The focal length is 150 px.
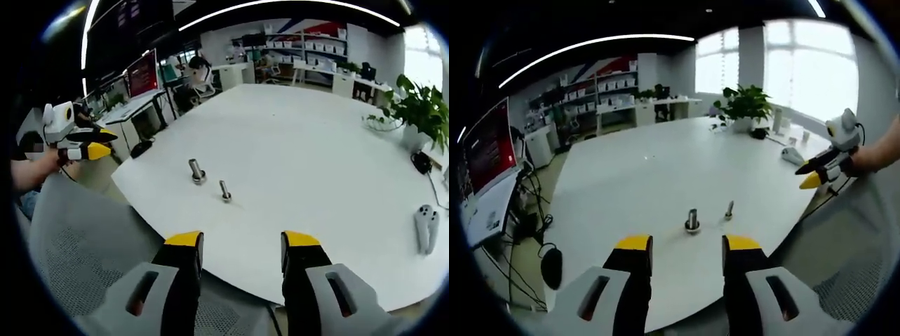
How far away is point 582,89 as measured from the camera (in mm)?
3704

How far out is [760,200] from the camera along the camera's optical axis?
416 millimetres

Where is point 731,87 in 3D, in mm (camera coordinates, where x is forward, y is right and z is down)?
(3015, 1136, -2015)

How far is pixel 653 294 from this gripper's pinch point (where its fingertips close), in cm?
20.6

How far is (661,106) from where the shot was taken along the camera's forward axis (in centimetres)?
407.8

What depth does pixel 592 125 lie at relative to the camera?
4.32 m

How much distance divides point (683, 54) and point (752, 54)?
3203 millimetres

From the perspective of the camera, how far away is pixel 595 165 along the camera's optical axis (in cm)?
62.2

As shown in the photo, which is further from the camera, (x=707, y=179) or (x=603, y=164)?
(x=603, y=164)

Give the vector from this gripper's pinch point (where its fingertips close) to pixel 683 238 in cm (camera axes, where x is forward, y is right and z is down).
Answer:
(19.8, -0.1, 10.5)

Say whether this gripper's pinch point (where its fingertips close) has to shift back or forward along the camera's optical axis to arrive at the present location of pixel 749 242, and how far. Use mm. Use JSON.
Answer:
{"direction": "back", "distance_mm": 38}

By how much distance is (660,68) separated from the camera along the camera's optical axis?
4.84m

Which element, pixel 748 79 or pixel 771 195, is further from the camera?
pixel 748 79

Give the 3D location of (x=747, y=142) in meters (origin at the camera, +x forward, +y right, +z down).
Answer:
(0.837, 0.383, -0.177)

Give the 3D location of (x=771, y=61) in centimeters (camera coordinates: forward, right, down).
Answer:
(182.1, 161.7, -202.7)

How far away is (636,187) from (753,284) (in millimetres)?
475

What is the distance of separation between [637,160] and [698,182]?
316 millimetres

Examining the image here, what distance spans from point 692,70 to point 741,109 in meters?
4.26

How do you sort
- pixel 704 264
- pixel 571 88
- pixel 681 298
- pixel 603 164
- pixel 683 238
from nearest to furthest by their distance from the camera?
pixel 681 298 → pixel 704 264 → pixel 683 238 → pixel 603 164 → pixel 571 88

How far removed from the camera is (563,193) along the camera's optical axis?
0.44 meters

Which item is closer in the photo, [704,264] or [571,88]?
[704,264]

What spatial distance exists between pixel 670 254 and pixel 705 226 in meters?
0.11

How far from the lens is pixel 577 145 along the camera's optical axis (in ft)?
2.95

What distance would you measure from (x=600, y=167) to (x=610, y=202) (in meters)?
0.27

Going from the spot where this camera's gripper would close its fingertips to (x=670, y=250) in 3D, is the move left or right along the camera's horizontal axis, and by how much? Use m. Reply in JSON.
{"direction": "left", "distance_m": 0.029}

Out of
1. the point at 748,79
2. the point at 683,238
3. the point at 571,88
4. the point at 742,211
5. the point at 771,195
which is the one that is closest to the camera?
the point at 683,238

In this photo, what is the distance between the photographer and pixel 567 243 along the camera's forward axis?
0.27 metres
